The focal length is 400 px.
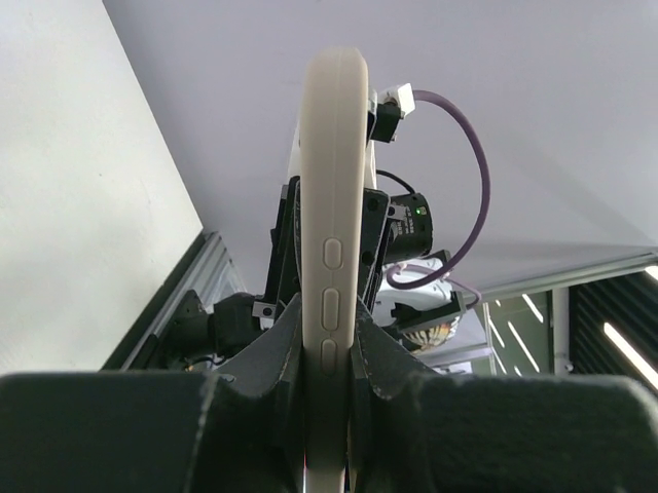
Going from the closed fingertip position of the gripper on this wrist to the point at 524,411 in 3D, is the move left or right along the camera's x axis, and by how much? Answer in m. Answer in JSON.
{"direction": "right", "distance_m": 0.017}

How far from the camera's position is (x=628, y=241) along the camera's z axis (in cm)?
86.9

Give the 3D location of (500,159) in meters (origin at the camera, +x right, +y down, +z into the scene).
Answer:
(0.333, -0.184, 0.791)

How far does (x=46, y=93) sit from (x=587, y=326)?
4.48 metres

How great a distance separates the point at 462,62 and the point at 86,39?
60.1 centimetres

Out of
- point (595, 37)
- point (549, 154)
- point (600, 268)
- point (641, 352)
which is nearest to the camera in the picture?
point (595, 37)

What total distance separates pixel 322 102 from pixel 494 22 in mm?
757

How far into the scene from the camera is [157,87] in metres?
0.73

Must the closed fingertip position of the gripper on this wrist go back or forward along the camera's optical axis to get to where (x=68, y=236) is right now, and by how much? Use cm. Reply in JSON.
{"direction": "forward", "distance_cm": 30.8}

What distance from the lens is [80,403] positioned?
33mm

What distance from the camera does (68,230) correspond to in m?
0.46

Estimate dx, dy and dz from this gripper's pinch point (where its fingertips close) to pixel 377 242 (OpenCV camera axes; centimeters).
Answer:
(3.0, -2.3, 9.3)

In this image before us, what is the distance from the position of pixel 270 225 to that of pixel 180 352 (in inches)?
14.05

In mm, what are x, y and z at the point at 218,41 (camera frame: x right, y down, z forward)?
(-198, -372, 704)

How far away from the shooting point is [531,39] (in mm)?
691

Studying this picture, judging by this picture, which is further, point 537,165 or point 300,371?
point 537,165

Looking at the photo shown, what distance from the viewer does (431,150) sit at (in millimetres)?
789

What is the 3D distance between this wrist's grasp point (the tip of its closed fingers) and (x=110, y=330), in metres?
0.44

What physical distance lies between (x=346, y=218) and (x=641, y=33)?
0.88 metres

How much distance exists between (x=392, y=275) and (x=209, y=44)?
0.55 metres

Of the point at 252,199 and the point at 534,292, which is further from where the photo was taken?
the point at 534,292

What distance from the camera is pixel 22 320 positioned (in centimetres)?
37.7

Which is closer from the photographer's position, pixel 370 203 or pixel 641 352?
pixel 370 203

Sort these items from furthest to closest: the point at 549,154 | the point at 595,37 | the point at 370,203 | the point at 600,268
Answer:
the point at 600,268, the point at 549,154, the point at 595,37, the point at 370,203

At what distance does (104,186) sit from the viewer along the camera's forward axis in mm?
540

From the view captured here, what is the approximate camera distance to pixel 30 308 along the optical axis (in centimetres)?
38.8

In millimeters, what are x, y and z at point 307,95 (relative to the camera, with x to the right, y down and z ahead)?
(-5, -31, 78)
